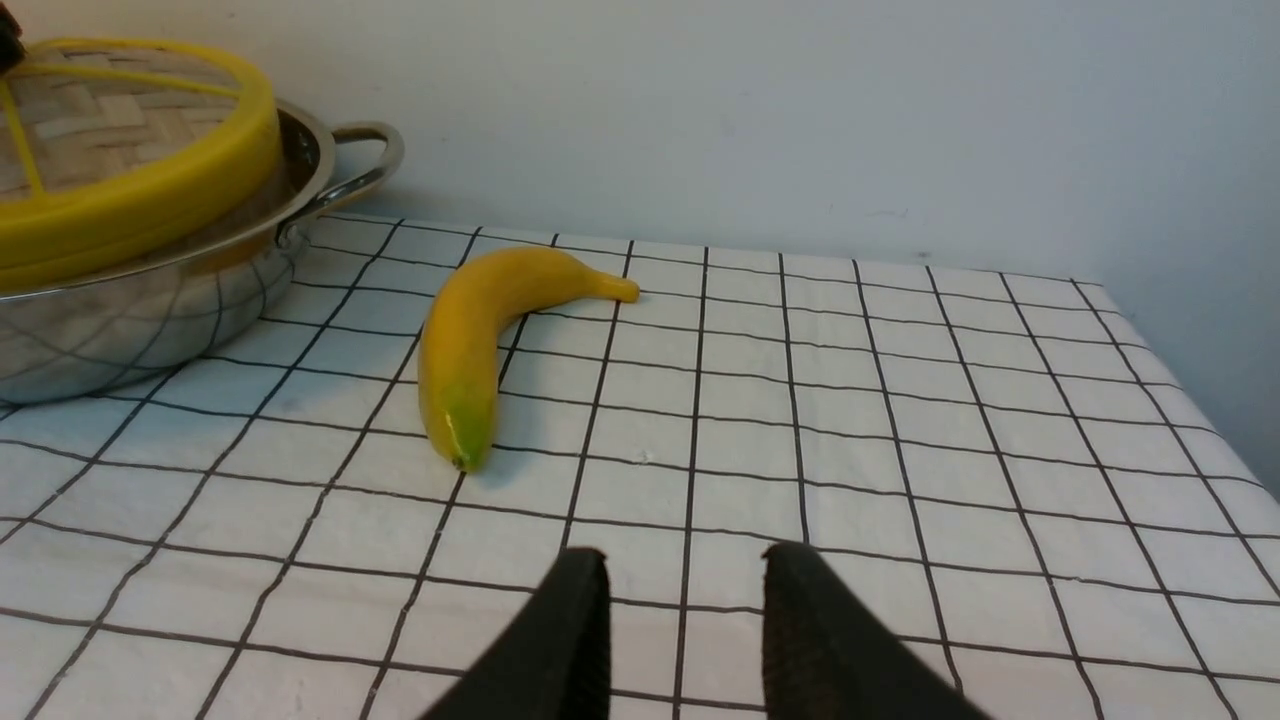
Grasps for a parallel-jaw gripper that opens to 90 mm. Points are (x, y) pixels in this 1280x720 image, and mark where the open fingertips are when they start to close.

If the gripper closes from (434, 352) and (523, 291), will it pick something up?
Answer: No

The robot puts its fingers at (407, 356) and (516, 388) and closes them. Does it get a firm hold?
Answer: Yes

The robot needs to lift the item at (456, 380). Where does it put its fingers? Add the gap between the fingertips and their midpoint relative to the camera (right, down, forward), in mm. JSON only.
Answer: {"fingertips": [[420, 319], [524, 350]], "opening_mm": 59, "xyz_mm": [-94, -21, 457]}

